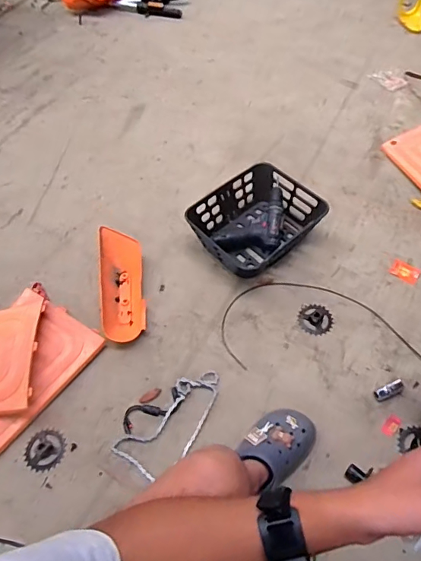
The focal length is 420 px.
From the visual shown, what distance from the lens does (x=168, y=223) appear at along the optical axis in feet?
4.134

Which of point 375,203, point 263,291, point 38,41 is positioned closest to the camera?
point 263,291

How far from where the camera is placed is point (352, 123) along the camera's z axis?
150.1cm

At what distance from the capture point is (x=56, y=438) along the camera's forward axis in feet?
3.026

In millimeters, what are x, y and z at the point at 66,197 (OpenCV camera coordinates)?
(-452, -261, 1332)

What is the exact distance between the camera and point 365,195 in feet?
4.283

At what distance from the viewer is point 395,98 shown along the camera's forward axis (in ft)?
5.205

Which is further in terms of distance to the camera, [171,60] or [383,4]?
[383,4]

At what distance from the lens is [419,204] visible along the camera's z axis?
125.8 cm

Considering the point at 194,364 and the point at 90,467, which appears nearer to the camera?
the point at 90,467

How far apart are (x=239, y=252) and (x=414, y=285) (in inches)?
18.62

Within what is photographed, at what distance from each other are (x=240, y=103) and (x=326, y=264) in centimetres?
77.2

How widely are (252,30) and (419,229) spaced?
3.980ft

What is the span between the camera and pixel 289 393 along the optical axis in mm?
977

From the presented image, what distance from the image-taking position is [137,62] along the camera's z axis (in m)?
1.736

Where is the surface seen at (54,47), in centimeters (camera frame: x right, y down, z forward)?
(-66.6, -99.4, 181.3)

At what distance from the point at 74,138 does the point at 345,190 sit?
0.947 m

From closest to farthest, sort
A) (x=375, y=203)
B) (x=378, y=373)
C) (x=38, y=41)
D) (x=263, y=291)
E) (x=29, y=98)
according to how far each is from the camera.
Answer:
(x=378, y=373) → (x=263, y=291) → (x=375, y=203) → (x=29, y=98) → (x=38, y=41)

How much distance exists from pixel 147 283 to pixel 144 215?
25.4 cm

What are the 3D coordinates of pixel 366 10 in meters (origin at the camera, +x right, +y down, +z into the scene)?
(0.707, -1.223, 1.922)

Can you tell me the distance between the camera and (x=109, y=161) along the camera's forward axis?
1.431m

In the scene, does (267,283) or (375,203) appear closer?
(267,283)

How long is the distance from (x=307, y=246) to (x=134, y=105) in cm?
87.7
